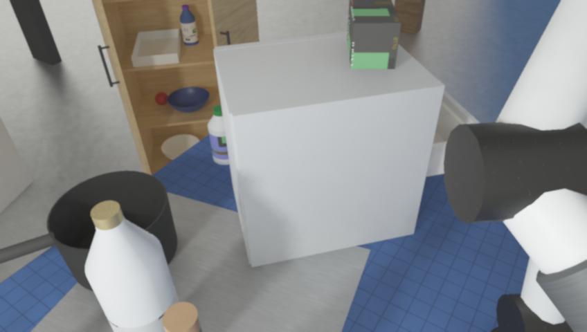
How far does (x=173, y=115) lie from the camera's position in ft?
6.604

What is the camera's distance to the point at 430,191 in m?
0.952

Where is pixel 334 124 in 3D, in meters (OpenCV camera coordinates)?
(0.061, -0.062, 0.649)

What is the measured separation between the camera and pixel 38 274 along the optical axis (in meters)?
0.798

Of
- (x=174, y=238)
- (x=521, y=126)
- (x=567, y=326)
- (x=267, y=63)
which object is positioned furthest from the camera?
(x=174, y=238)

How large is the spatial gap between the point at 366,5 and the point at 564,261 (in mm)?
545

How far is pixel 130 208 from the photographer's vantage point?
0.897 meters

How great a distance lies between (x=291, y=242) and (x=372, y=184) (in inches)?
7.02

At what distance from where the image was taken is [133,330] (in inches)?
21.23

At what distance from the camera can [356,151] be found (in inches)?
27.22

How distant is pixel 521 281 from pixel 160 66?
4.990 feet

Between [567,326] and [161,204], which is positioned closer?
[567,326]

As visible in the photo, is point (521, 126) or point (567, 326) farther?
point (567, 326)

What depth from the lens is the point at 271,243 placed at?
30.40 inches

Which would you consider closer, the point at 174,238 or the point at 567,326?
the point at 567,326

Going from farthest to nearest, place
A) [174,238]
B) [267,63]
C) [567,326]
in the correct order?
[174,238]
[267,63]
[567,326]

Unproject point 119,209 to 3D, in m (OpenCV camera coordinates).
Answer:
(-0.188, 0.047, 0.474)

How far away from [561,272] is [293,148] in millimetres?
420

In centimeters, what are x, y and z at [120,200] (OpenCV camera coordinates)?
(-34.6, 7.0, 88.1)

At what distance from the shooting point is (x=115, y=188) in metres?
0.861

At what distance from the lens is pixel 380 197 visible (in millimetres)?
768

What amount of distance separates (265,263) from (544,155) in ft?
1.913

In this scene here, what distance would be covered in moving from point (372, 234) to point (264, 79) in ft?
1.162
